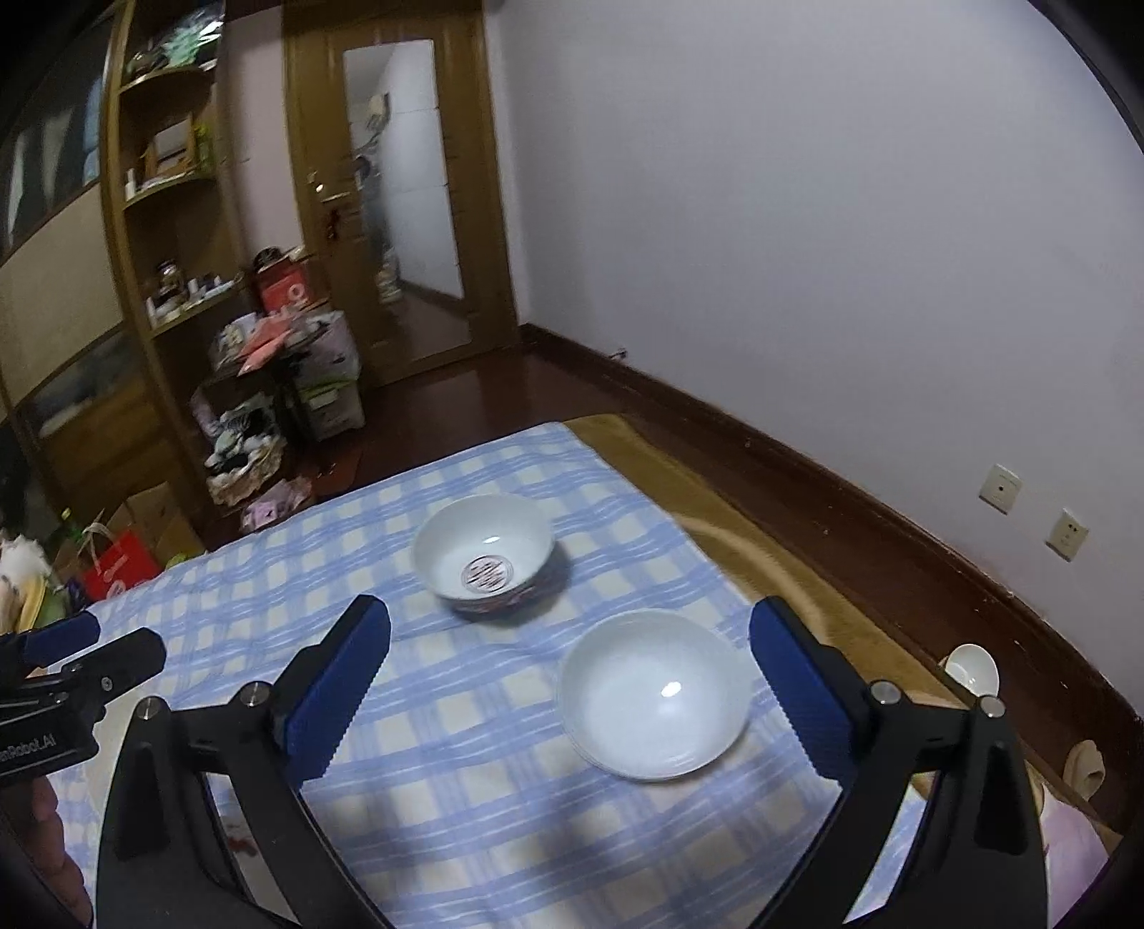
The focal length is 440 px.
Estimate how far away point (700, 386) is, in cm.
133.4
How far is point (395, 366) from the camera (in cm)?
193.2
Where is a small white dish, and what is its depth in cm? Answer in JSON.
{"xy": [482, 549], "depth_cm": 38.3}
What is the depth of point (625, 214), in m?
1.272
